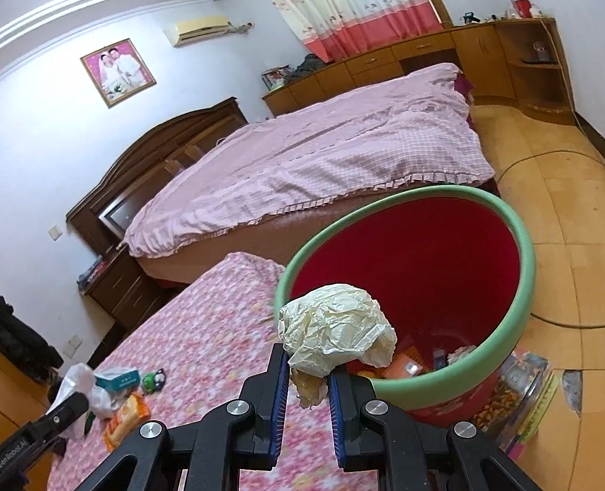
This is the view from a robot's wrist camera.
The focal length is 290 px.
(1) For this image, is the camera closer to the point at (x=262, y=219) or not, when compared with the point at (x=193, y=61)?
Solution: Yes.
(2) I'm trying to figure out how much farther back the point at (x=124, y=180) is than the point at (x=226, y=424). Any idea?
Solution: 1.85 m.
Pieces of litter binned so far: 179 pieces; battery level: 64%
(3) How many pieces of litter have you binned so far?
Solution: 179 pieces
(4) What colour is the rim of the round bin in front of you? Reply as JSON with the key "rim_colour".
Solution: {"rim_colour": "green"}
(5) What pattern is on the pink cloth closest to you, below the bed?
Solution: A floral pattern
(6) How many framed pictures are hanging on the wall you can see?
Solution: Just one
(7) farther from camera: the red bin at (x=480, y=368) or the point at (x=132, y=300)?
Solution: The point at (x=132, y=300).
